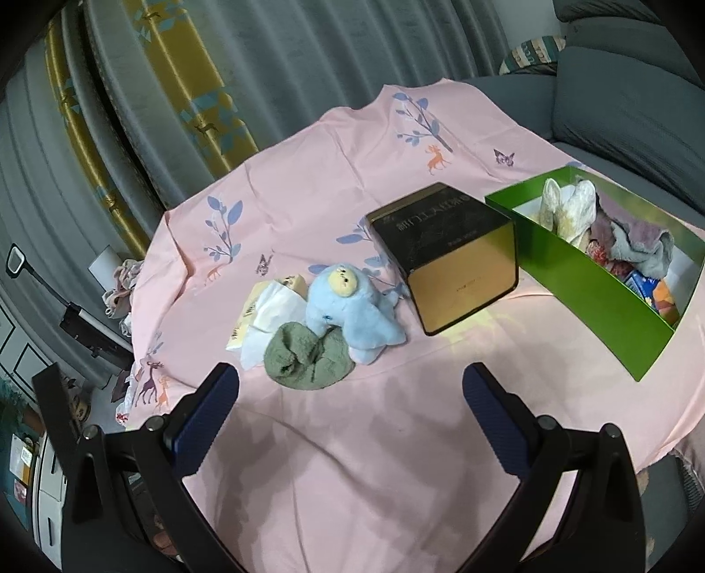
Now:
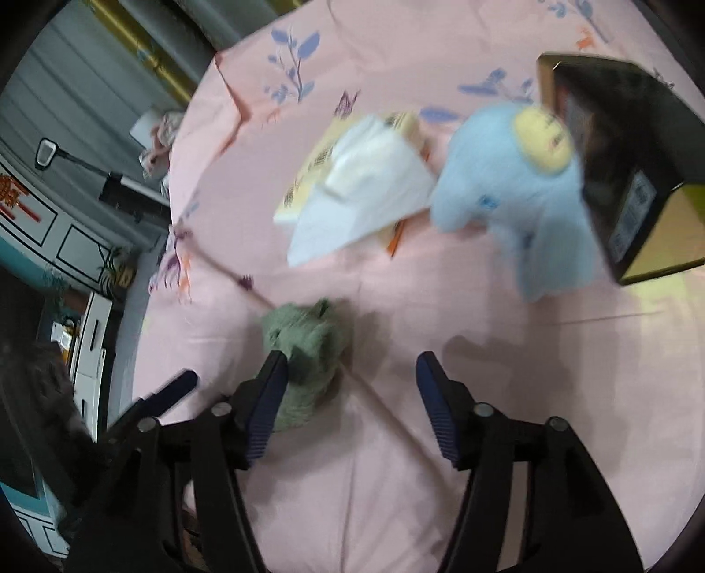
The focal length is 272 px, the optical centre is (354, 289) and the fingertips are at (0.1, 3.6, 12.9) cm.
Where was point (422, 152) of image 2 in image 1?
[303, 296]
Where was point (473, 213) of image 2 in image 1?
[324, 324]
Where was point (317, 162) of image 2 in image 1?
[248, 312]
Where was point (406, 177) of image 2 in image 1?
[295, 312]
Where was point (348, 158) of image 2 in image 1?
[264, 308]
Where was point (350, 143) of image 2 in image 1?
[265, 299]
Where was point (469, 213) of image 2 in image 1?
[322, 324]
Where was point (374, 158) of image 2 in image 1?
[278, 306]
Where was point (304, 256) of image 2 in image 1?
[247, 368]
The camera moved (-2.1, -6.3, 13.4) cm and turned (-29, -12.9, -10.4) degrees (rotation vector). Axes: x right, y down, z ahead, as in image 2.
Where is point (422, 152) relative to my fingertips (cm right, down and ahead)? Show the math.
In image 1: (303, 296)
Lens distortion: too large to triangulate
Depth ≈ 19.9 cm
Right of the camera ≈ 5.7 cm
Down from the camera ≈ -11.3 cm
From the fingertips = (right, down, depth) − fingertips = (5.7, -11.3, 19.9) − (0.1, 3.6, 12.9) = (5.6, -14.9, 7.0) cm
Would the fingertips close on that exact spot? no
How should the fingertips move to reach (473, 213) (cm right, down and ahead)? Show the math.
In image 1: (324, 324)
Lens distortion: too large to triangulate
Depth ≈ 11.8 cm
Right of the camera ≈ 5.7 cm
Down from the camera ≈ -3.6 cm
From the fingertips = (right, down, depth) − fingertips = (5.7, -3.6, 11.8) − (0.1, 3.6, 12.9) = (5.6, -7.2, -1.1) cm
Would the fingertips close on that exact spot? no
